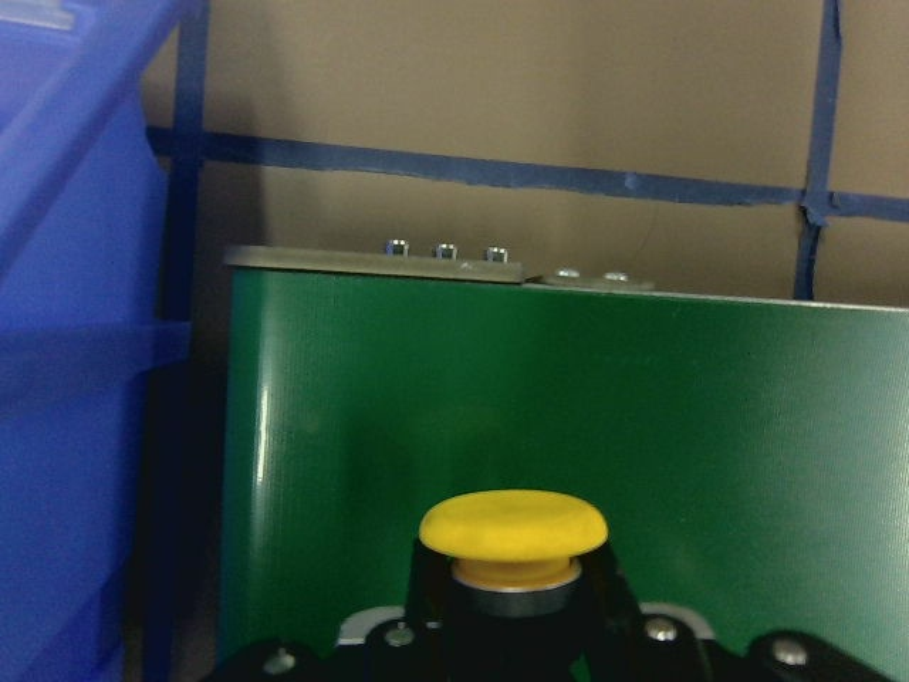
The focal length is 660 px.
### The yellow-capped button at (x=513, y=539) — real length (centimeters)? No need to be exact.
4 centimeters.

